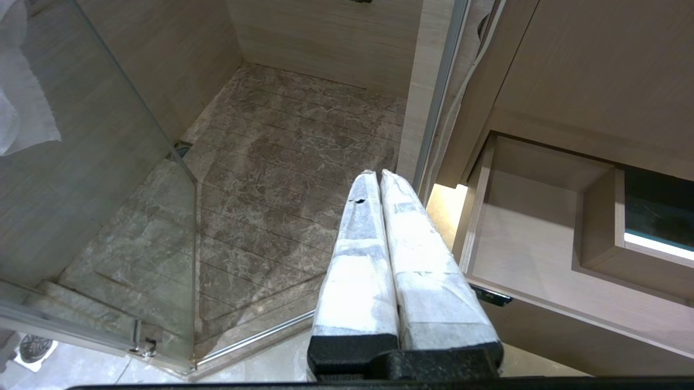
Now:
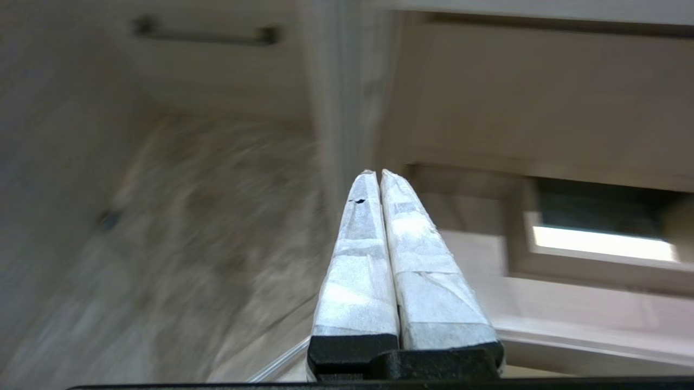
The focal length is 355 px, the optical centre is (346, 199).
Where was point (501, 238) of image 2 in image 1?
[574, 231]
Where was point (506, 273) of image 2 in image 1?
[575, 267]
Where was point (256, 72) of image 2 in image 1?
[341, 30]
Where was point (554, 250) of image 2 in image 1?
[640, 248]
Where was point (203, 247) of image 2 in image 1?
[261, 190]
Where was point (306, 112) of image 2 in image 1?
[383, 80]
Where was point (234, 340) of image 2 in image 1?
[276, 281]
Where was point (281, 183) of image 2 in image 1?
[346, 144]
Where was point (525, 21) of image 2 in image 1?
out of view
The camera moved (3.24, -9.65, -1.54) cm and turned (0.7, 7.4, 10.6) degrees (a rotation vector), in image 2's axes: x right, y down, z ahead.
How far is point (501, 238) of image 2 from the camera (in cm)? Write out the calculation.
In image 1: (574, 231)
Lens distortion: small
Without the rotation = (574, 231) rotated by (-0.7, -7.4, -10.6) degrees = (516, 197)
Disparity in y = 197 - 238 = -41 px
Pixels from centre = 197 - 199 = -2 px
Depth = (focal length * move down - pixels from centre * move ahead) / disparity = (355 * (-9.65) - (-2) * (-1.54)) / (-41) = (-3425.75 - 3.08) / (-41) = -3428.83 / (-41) = 83.6 cm
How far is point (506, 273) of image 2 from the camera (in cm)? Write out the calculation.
In image 1: (575, 267)
Lens distortion: small
Without the rotation = (575, 267) rotated by (-0.7, -7.4, -10.6) degrees = (523, 230)
Disparity in y = 230 - 273 = -43 px
Pixels from centre = 230 - 199 = 31 px
Depth = (focal length * move down - pixels from centre * move ahead) / disparity = (355 * (-9.65) - 31 * (-1.54)) / (-43) = (-3425.75 - (-47.74)) / (-43) = -3378.01 / (-43) = 78.6 cm
